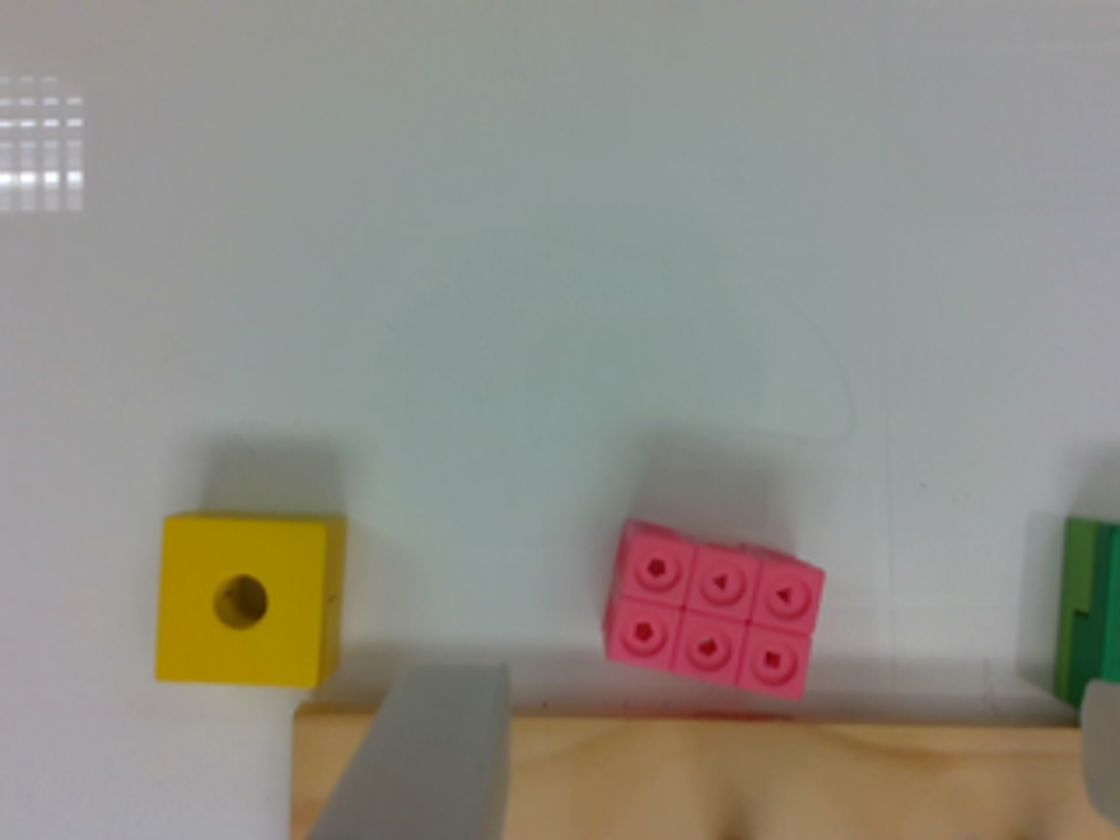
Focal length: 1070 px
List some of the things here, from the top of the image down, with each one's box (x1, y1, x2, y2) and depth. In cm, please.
- yellow cube block: [158, 514, 346, 686], 35.0 cm
- green block: [1054, 518, 1102, 704], 34.9 cm
- pink block: [616, 522, 696, 606], 32.3 cm
- pink block: [686, 546, 763, 623], 32.0 cm
- pink block: [752, 553, 826, 634], 32.1 cm
- pink block: [606, 598, 682, 672], 32.5 cm
- pink block: [672, 612, 746, 686], 32.4 cm
- pink block: [738, 626, 812, 700], 32.4 cm
- wooden plank: [290, 704, 1120, 840], 33.8 cm

